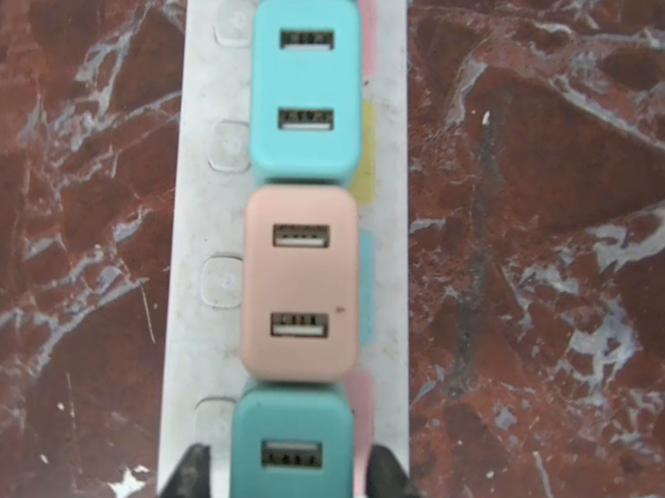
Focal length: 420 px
1. If the gripper ignored the item closer to the image's bottom edge, which of the white power strip or the teal plug would it pick?
The white power strip.
2. In standard image coordinates, where y grows downward, which of the teal plug or the white power strip has the larger y value?
The teal plug.
3. If you ran a tape measure from the lens to each object, which of the white power strip or the teal plug would give the smaller reading?
The teal plug.
4. Suppose both were swapped for identical balls at the same spots. Which ball would appear tinier, the white power strip or the teal plug?
The white power strip.
